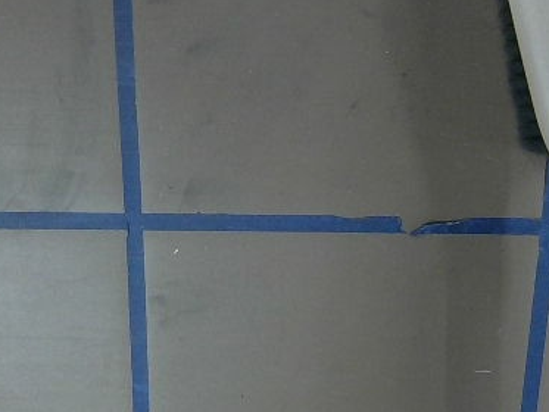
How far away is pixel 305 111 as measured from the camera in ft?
1.25

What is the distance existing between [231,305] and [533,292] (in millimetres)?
179

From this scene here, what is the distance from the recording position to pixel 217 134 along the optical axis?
38.6cm

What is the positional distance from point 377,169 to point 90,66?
16.9 cm

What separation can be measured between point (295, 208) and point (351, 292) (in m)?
0.06

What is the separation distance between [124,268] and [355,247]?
0.14m

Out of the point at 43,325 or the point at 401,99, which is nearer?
the point at 401,99

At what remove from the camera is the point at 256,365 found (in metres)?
0.41

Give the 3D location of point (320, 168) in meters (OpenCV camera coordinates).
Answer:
(0.026, -0.021, 0.387)

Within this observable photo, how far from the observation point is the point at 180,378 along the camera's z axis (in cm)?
41.4

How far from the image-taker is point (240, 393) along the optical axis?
41.5 centimetres

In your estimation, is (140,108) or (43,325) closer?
(140,108)

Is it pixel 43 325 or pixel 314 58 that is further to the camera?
pixel 43 325

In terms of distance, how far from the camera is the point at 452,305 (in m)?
0.40

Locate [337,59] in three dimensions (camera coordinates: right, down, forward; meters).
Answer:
(0.035, -0.080, 0.376)

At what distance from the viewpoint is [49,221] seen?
398 mm

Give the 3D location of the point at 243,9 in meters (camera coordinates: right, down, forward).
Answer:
(-0.016, -0.105, 0.373)

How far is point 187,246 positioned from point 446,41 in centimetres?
18.5

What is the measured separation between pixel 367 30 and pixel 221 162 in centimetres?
10.8

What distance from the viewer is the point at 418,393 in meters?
0.41

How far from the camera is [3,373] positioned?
1.369 ft
